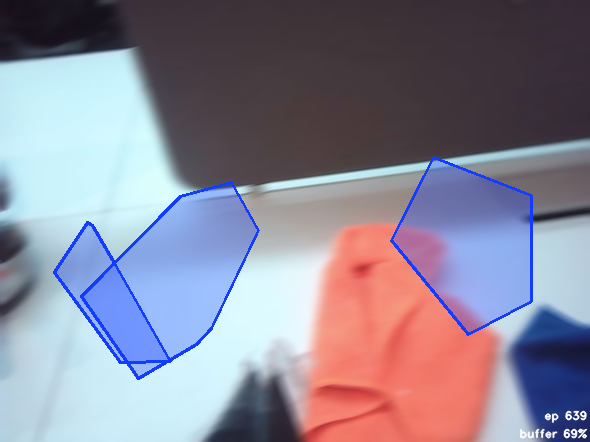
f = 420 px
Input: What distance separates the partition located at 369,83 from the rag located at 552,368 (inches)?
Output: Around 13.5 inches
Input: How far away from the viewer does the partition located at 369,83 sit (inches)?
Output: Around 19.2 inches
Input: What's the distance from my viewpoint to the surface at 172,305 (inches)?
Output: Around 16.9 inches
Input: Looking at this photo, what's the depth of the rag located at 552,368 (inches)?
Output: Around 14.0 inches
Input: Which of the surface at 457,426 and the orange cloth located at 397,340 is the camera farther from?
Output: The orange cloth located at 397,340
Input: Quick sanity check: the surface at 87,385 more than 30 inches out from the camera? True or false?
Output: False
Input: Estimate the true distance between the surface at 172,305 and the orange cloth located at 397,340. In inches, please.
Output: Around 8.9 inches
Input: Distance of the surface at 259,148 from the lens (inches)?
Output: Around 20.4 inches
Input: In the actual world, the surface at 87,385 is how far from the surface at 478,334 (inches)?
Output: Around 13.4 inches
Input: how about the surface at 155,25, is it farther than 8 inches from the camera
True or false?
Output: True
